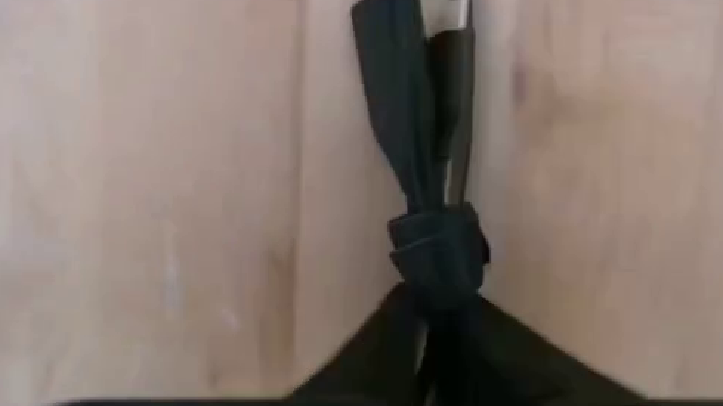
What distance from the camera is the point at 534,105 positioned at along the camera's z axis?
10.3 cm

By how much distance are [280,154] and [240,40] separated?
0.97 inches

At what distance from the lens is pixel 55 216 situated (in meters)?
0.10

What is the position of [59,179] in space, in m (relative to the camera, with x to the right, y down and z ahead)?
(-0.063, -0.005, 0.104)

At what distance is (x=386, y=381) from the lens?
6.2 centimetres

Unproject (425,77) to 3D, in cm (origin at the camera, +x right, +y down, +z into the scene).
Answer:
(1.2, -2.4, 9.2)

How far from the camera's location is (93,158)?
10.4cm

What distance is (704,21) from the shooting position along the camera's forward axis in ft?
0.34

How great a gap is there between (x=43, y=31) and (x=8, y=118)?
0.063ft

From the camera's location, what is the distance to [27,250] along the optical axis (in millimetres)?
105

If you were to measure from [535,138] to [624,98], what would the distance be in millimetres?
22

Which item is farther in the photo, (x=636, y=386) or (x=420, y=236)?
(x=636, y=386)

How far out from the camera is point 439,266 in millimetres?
87

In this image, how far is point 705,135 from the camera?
0.10 m

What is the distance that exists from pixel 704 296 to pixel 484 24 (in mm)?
81
